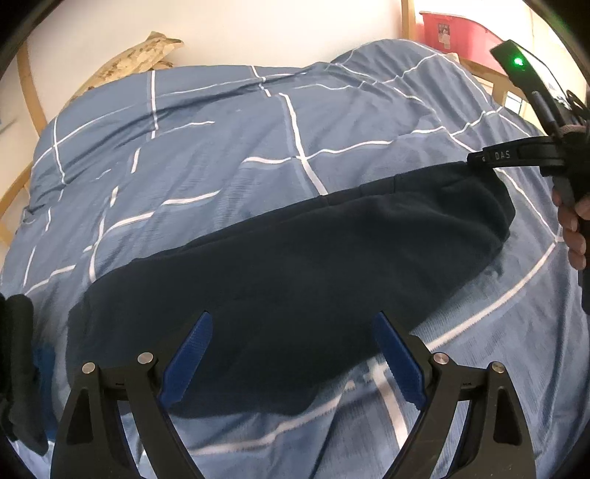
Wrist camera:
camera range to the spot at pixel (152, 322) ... 15.0 centimetres
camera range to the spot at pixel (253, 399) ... 12.5 centimetres
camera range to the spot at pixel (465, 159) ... 26.7 centimetres
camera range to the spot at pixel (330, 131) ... 32.7 centimetres
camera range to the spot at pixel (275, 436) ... 11.9 centimetres
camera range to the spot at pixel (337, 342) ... 13.5 centimetres
